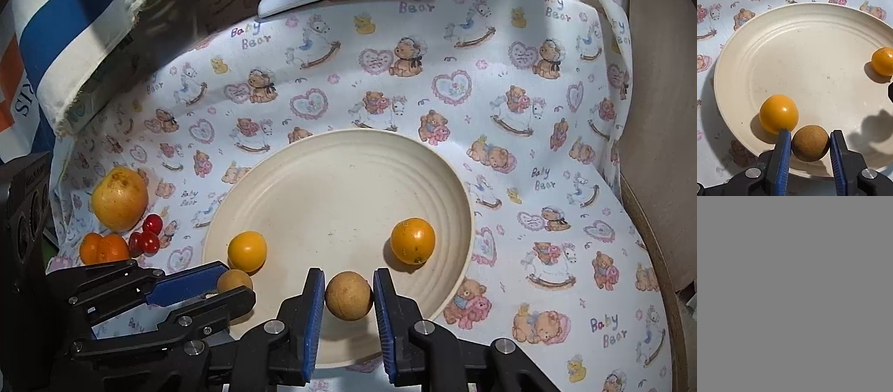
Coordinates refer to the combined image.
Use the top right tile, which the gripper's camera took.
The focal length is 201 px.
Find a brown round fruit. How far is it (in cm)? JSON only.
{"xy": [811, 143], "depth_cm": 11.3}
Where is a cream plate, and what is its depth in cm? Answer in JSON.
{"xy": [825, 35], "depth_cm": 22.0}
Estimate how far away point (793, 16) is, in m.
0.221
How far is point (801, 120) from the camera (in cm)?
15.8
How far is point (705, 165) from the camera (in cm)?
13.2
